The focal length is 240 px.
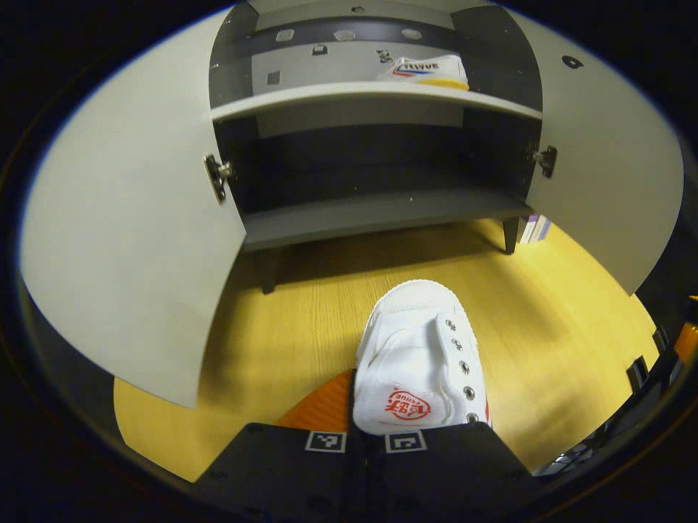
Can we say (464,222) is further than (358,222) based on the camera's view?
Yes

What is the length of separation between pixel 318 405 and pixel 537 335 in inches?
13.53

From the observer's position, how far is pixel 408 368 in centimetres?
11.4

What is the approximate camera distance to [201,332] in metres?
0.17

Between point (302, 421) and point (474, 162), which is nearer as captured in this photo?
point (302, 421)

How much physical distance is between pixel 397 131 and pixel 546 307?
515 mm

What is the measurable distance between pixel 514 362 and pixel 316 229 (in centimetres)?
33.9

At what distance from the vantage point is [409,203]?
12.94 inches

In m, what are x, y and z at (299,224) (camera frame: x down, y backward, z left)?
(-0.056, -0.306, 0.068)

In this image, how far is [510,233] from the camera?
36.3 centimetres

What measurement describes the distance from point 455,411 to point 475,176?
48.9cm

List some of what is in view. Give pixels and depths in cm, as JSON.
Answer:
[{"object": "shoe cabinet", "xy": [372, 215], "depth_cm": 30.8}, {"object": "white shoe", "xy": [419, 363], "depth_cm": 11.6}]

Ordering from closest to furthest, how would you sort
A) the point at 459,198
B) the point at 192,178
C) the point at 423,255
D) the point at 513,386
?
the point at 192,178, the point at 513,386, the point at 459,198, the point at 423,255

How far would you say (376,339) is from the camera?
0.461 ft

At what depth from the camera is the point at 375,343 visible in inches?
5.42

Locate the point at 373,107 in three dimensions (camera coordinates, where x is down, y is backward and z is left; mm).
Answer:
(-410, -433, -49)

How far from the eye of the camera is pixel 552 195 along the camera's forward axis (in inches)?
9.54

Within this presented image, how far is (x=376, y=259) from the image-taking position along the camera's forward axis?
42.4 cm
